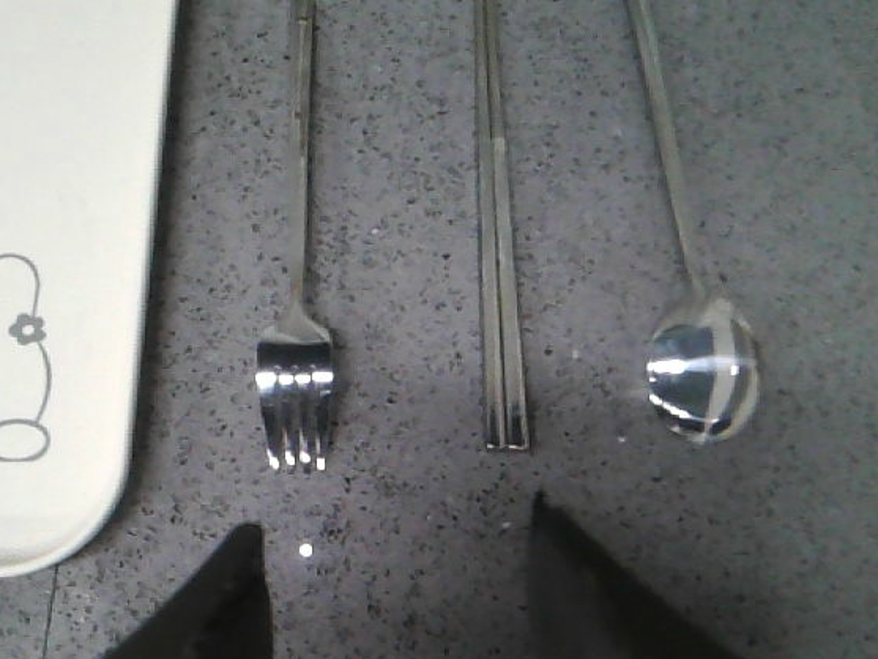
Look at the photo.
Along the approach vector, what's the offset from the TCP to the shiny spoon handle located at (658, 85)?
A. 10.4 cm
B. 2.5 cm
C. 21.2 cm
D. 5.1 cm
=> C
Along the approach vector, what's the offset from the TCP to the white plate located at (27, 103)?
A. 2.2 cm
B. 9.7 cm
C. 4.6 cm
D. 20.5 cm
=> D
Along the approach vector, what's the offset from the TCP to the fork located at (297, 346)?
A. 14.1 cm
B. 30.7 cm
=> A
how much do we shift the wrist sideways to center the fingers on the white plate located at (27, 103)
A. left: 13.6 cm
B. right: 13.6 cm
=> A
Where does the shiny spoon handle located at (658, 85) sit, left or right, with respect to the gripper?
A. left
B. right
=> B
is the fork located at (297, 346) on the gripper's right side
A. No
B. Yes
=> A
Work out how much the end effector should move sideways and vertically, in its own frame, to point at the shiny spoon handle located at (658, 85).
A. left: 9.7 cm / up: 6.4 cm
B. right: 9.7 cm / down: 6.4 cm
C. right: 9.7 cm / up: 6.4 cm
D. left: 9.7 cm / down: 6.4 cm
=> C
